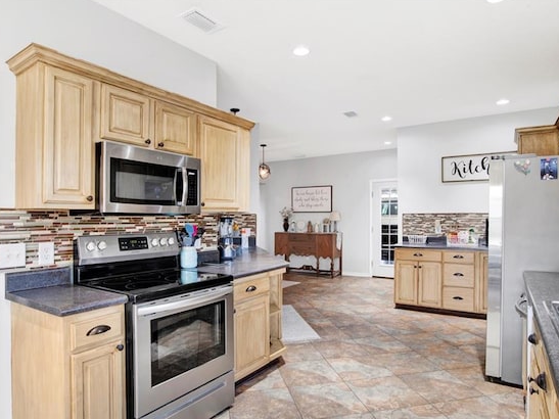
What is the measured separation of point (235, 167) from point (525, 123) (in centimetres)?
405

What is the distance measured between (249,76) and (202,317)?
241 centimetres

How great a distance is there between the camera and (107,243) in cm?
236

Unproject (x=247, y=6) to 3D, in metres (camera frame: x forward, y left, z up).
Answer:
(2.43, 0.21, 1.33)

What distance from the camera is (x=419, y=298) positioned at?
4.96 metres

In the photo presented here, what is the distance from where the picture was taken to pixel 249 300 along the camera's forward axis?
8.86ft

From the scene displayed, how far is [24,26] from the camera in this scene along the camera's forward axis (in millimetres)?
2038

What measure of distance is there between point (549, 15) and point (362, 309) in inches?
147

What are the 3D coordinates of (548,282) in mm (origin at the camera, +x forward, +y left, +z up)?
(2363, -1688, -460)

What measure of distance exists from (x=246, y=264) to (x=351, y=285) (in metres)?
4.10

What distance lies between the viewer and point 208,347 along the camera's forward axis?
2.30 m

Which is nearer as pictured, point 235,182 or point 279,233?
point 235,182

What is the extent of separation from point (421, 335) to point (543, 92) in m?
3.00

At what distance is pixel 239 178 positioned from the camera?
3.19 m

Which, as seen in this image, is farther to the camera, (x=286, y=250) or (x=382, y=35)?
(x=286, y=250)

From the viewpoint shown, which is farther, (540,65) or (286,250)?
(286,250)

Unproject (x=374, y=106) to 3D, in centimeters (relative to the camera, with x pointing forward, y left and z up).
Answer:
(468, -119, 129)

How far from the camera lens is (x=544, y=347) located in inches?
52.7

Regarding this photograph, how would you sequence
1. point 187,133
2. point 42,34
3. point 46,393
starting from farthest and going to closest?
point 187,133 > point 42,34 > point 46,393

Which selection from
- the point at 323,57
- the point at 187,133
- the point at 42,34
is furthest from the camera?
the point at 323,57

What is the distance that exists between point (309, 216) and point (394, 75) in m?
4.93

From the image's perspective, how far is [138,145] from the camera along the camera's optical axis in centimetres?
232

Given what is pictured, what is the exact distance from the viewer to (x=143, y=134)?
92.4 inches
